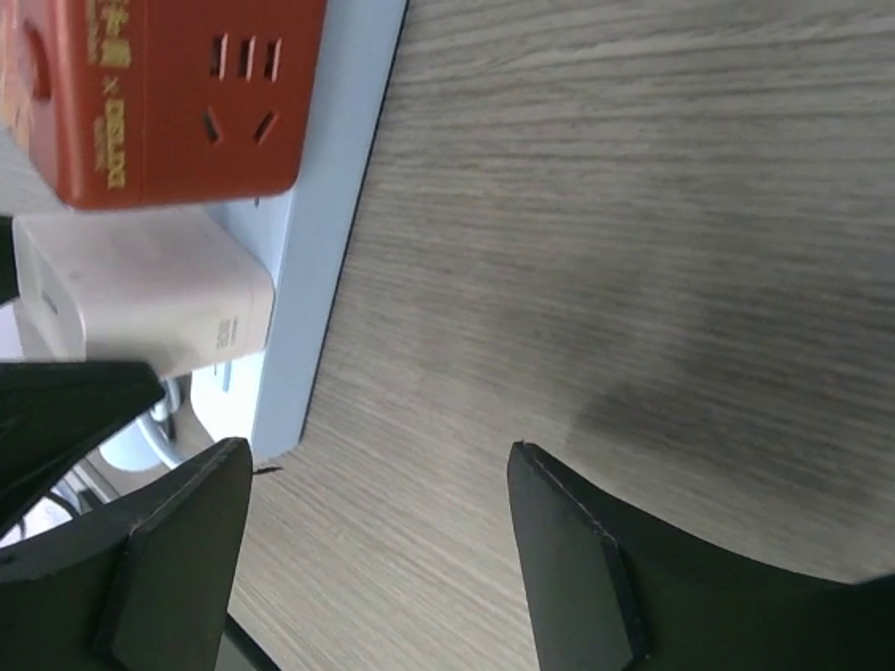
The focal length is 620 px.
If both were the same real size, which would look smaller in the photo: the red cube socket or the white power strip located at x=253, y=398?
the white power strip
Suppose the wrist-camera picture is spun 180 degrees. Of the red cube socket or the white power strip, which ends up closer to the image's top?
the white power strip
